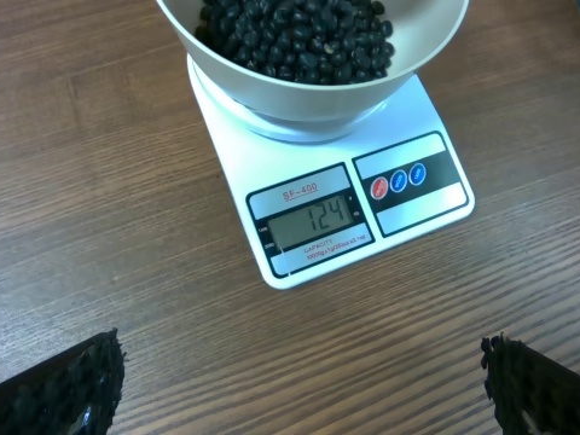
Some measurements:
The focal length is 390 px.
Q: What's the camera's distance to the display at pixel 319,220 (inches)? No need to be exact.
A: The display at pixel 319,220 appears at a camera distance of 10 inches.
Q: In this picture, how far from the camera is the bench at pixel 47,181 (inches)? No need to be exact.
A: In camera coordinates, the bench at pixel 47,181 has a depth of 10 inches.
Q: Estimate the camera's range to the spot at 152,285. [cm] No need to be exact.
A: The spot at 152,285 lies at roughly 25 centimeters from the camera.
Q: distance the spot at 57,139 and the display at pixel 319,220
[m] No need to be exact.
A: The estimated distance from the display at pixel 319,220 to the spot at 57,139 is 0.18 meters.
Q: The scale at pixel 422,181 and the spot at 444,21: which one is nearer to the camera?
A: From the camera's viewpoint, the closer of the scale at pixel 422,181 and the spot at 444,21 is the spot at 444,21.
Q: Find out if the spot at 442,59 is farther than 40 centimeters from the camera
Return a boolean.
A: False
